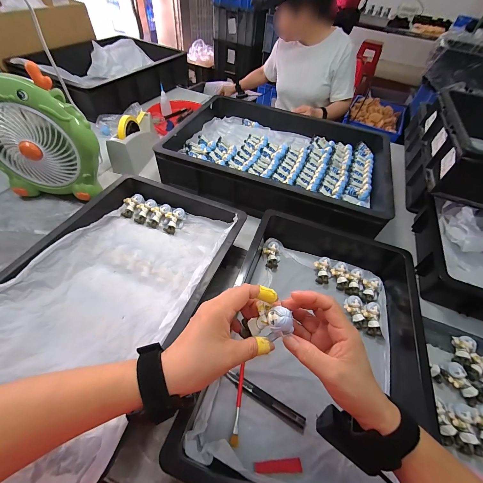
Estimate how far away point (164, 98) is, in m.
0.945
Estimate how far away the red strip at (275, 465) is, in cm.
32.1
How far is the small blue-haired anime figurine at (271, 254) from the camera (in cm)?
54.7
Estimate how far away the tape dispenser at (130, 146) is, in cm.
74.1
